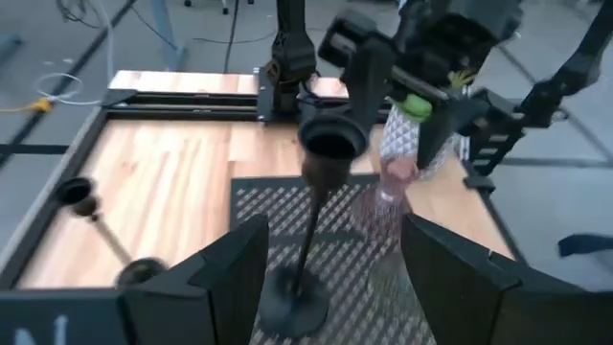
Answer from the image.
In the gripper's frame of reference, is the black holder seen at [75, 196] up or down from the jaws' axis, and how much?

down by 0.056 m

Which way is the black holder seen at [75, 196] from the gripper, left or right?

left

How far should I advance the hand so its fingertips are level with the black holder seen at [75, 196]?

0.153 m

